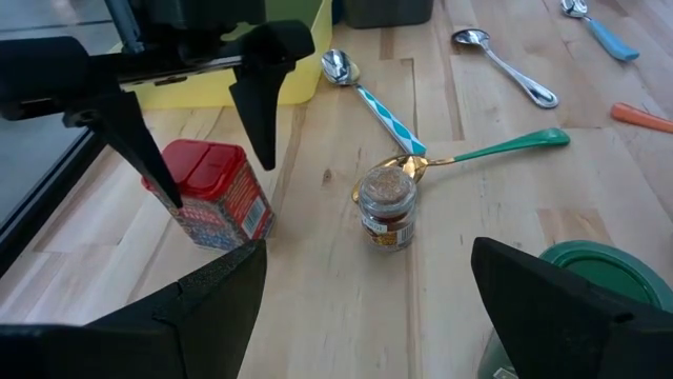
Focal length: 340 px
how far is it the teal handle at 462,158 to the lid at 204,168
Use metres. Round it.
Answer: 0.21
how far is it pixel 302,41 to pixel 603,103
Use metres. Round it.
Answer: 0.30
how far is it pixel 405,94 to pixel 410,74
Use metres. Round it.
Answer: 0.04
